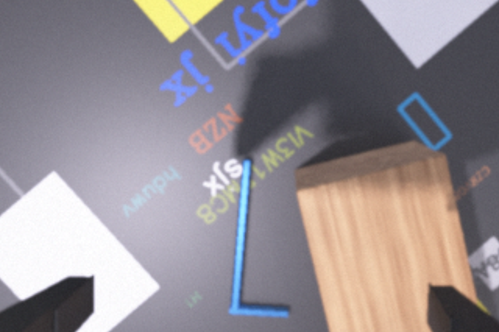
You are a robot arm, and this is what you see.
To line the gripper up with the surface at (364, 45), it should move 3.9 centimetres right and 7.4 centimetres up.
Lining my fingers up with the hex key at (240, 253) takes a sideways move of 1.8 centimetres left.
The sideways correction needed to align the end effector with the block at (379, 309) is 4.0 centimetres right.
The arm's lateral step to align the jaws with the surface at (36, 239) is 11.3 centimetres left.
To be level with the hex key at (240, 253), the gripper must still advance 9.1 centimetres.
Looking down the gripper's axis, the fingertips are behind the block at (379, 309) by 5.3 centimetres.
